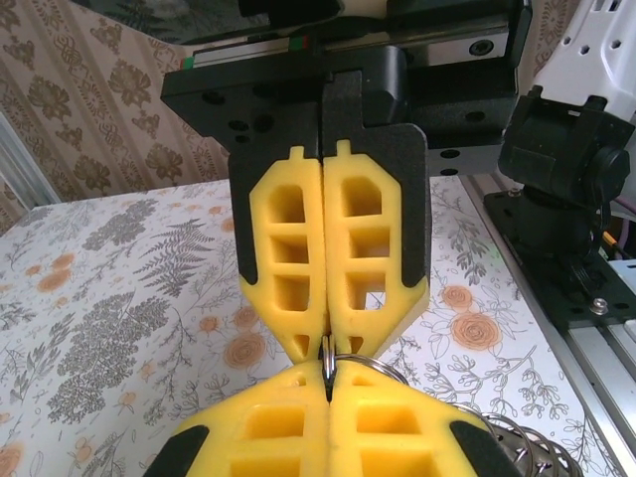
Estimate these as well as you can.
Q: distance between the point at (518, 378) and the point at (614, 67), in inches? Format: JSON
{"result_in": 9.2}
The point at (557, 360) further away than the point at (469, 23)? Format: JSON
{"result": true}
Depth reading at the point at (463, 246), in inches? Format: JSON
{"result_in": 16.2}
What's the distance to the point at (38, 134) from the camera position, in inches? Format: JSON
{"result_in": 26.0}
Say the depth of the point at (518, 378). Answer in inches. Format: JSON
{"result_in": 11.3}
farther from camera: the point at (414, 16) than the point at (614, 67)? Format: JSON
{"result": false}
